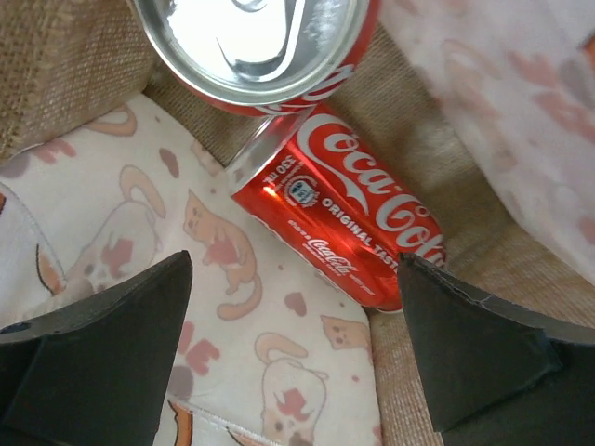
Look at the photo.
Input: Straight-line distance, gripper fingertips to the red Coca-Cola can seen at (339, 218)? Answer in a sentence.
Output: I'd put it at 1.2 inches.
